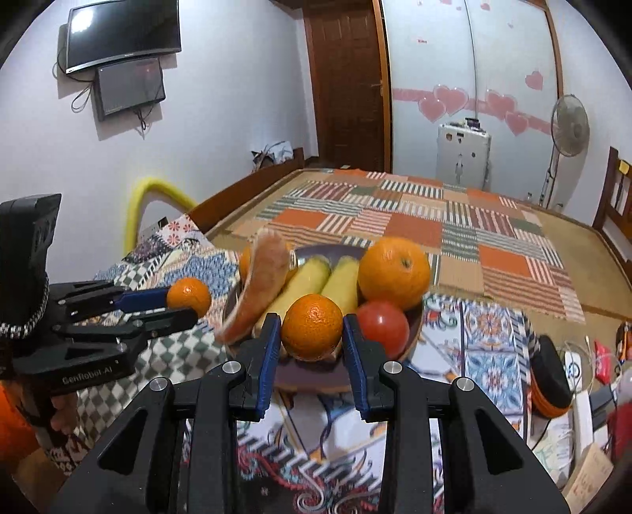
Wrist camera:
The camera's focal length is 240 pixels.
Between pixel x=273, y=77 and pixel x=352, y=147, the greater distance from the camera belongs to pixel x=352, y=147.
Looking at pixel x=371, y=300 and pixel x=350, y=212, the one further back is pixel x=350, y=212.
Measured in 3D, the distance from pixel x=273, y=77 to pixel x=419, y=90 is 130 centimeters.
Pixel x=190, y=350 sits 22 centimeters from the camera.
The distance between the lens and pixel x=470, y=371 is 17 centimeters.
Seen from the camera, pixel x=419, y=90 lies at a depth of 139 centimeters.
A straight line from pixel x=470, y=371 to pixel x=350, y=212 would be 72 centimeters long.
